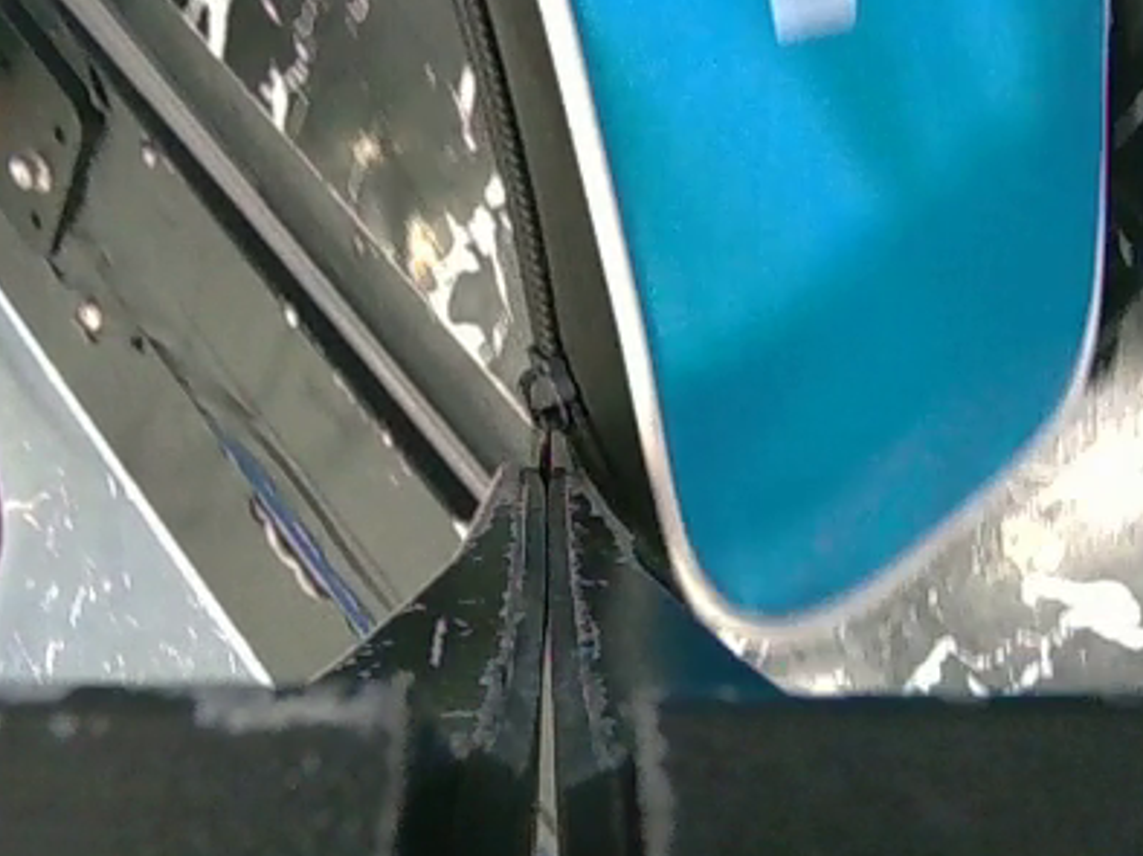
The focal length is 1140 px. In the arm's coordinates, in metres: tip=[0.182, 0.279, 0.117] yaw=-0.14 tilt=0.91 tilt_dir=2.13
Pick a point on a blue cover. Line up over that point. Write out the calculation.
Blue cover: pixel (822, 126)
Where the gripper would land: (886, 354)
Offset right in the picture ~ 0.024 m (as if seen from straight overhead; perspective puts the point's pixel left of the landing spot)
Offset up in the picture ~ 0.047 m
Picture right, in the arm's axes = (cos(yaw), sin(yaw)) = (cos(-0.14), sin(-0.14)) = (0.990, -0.140)
Picture up, in the arm's axes = (-sin(yaw), cos(yaw)) = (0.140, 0.990)
Move = offset right * picture right + offset up * picture up = 0.024 * (0.990, -0.140) + 0.047 * (0.140, 0.990) = (0.030, 0.043) m
New position = tip + move = (0.182, 0.279) + (0.030, 0.043) = (0.212, 0.322) m
Length of the move = sqrt(0.030**2 + 0.043**2) = 0.052 m
Lined up already (within 0.02 m)? 0.052 >= 0.02, so no
